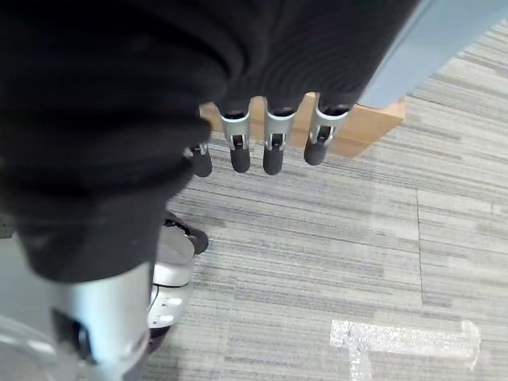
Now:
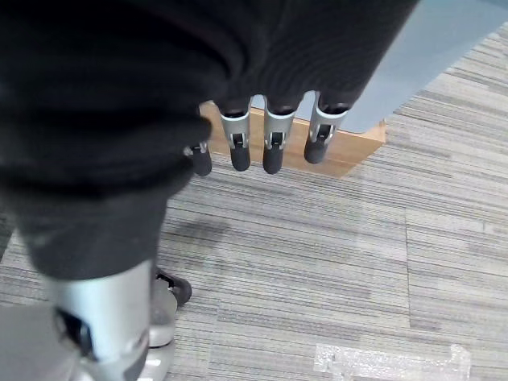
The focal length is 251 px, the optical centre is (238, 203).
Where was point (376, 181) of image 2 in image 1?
[388, 162]
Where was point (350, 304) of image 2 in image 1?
[364, 281]
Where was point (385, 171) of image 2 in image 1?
[396, 152]
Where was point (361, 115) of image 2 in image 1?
[382, 89]
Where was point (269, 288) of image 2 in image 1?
[284, 267]
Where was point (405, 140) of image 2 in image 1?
[416, 122]
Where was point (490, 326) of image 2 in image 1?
[499, 303]
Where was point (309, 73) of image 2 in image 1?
on the gripper
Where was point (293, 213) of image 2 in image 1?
[306, 194]
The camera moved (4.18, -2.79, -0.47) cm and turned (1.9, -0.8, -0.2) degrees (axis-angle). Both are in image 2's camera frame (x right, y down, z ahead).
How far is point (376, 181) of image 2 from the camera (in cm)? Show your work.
Match in image 1: (388, 162)
Lens distortion: small
Corrected for the turn = (388, 162) rotated by (-1.9, 0.8, 0.2) degrees = (392, 171)
Parallax in x = 392 - 376 = 16 px
Pixels from centre = 392 - 238 = 154 px
Depth = (focal length · move right - pixels from centre · move ahead) / parallax = (251 · 4.18 - 154 · (-0.47)) / 16 = (1049.18 - (-72.38)) / 16 = 1121.56 / 16 = 70.1 cm
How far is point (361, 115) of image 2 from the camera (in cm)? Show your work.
Match in image 1: (382, 89)
Lens distortion: small
Corrected for the turn = (382, 89) rotated by (-1.9, 0.8, 0.2) degrees = (385, 99)
Parallax in x = 385 - 361 = 24 px
Pixels from centre = 385 - 238 = 147 px
Depth = (focal length · move right - pixels from centre · move ahead) / parallax = (251 · 4.18 - 147 · (-0.47)) / 24 = (1049.18 - (-69.09)) / 24 = 1118.27 / 24 = 46.6 cm
